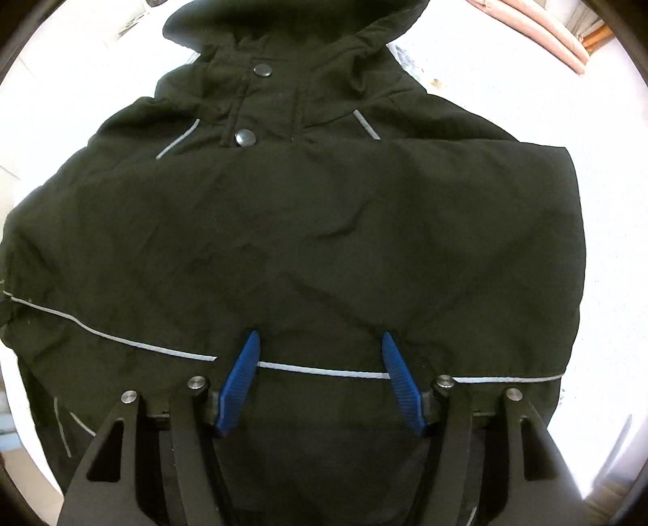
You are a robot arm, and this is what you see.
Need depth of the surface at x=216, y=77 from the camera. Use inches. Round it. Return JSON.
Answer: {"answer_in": 6}
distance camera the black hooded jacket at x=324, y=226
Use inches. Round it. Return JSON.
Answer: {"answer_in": 5}
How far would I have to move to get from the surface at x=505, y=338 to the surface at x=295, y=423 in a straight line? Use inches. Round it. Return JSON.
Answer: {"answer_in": 5}
